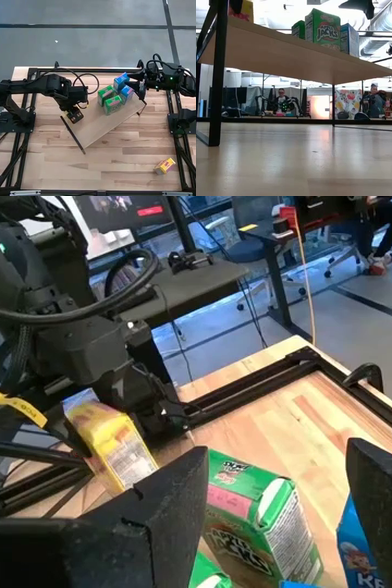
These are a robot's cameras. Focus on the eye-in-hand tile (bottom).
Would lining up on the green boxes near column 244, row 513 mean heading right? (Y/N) N.
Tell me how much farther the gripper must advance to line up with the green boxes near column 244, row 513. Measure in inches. 2.8 in.
